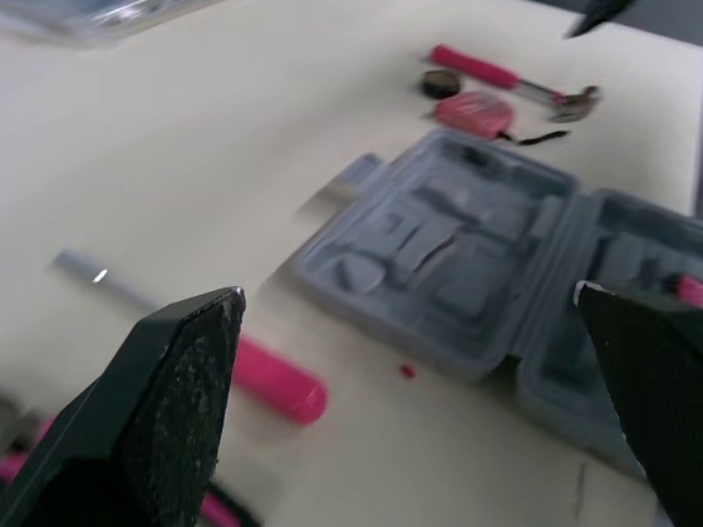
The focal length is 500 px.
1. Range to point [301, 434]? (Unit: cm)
21.2 centimeters
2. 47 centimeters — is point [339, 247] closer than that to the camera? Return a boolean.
True
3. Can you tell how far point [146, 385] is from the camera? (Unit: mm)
63 millimeters
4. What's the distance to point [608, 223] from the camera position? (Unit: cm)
32.3 centimeters
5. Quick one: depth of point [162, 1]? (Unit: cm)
53.5 centimeters
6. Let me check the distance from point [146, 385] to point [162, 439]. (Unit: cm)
0.8 centimeters
